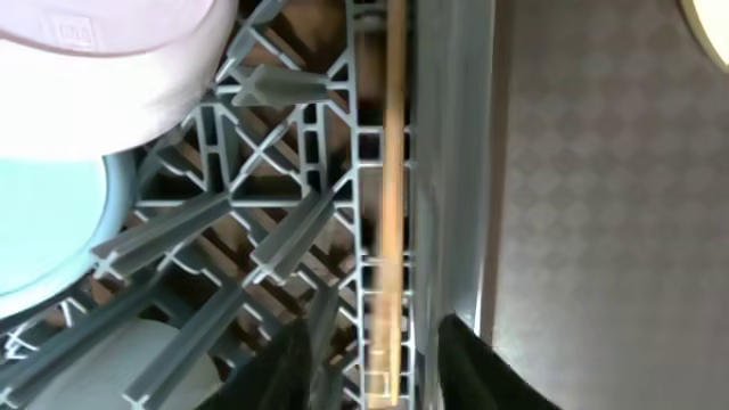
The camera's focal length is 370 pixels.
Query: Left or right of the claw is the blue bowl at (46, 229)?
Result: left
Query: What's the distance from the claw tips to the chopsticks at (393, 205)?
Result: 89 millimeters
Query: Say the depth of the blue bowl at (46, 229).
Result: 127 millimeters
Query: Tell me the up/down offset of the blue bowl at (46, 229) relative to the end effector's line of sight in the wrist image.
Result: 9 millimeters up
